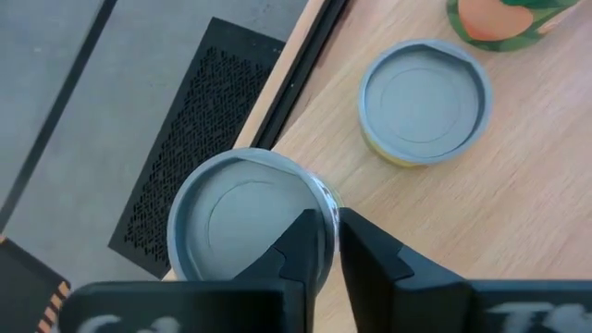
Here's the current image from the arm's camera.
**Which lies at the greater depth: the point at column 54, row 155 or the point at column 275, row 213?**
I'd go with the point at column 54, row 155.

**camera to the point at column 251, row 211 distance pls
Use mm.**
115 mm.

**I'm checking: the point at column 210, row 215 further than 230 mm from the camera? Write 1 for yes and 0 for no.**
0

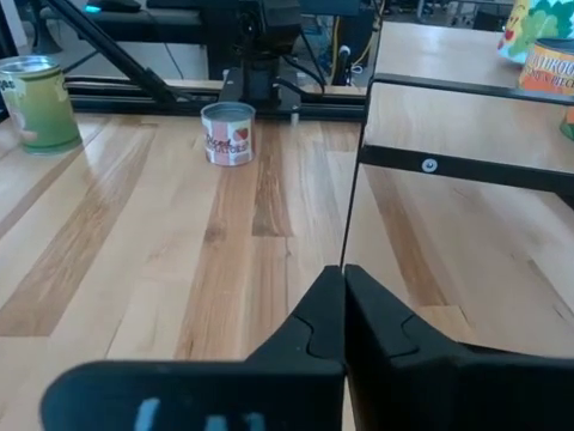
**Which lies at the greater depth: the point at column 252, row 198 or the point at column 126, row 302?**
I'd go with the point at column 252, row 198.

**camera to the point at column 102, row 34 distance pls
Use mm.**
540 mm.

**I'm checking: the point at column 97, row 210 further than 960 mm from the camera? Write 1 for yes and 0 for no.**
0

